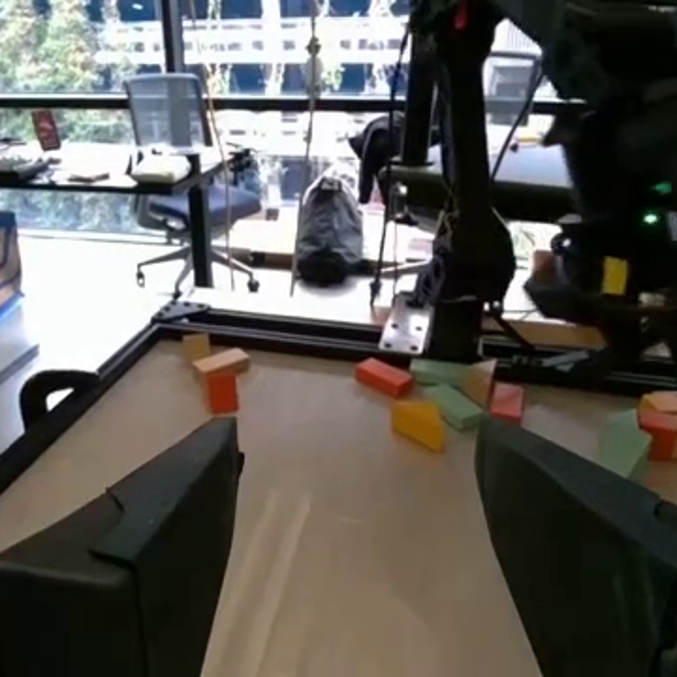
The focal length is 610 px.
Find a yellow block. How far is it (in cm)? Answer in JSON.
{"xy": [416, 414], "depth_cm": 58.3}
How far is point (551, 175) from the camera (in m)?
0.94
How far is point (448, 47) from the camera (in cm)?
60.2
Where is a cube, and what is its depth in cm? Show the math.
Location: (378, 375)
Edges: (358, 367), (410, 389)
Apparent size = sqrt((410 - 358)^2 + (389 - 367)^2) = 56 px
Physical size: about 6.2 cm
Distance from the camera = focal length * physical size / apparent size = 610 * 6.2 / 56 = 67.5 cm
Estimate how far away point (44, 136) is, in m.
2.59
